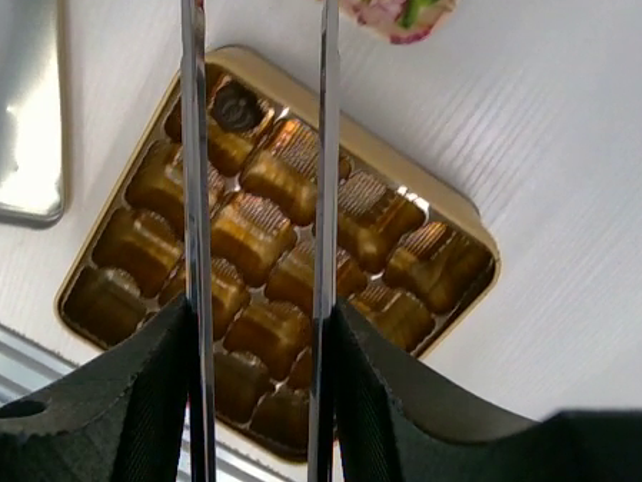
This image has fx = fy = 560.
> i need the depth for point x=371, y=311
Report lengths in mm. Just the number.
337
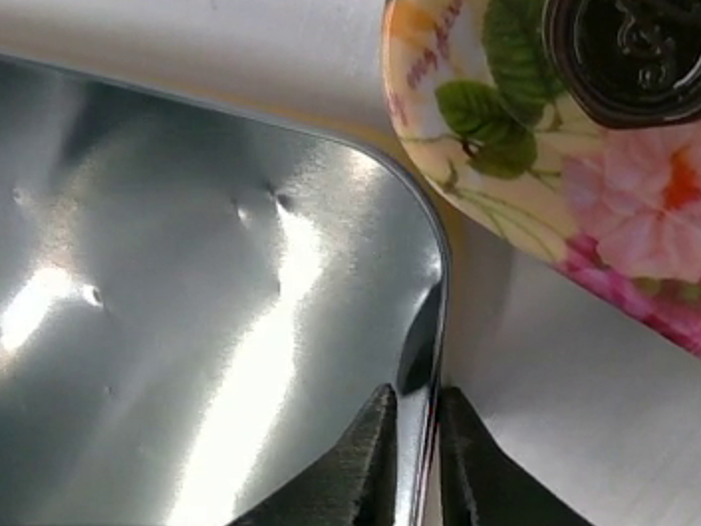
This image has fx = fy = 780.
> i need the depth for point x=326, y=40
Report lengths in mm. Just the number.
129
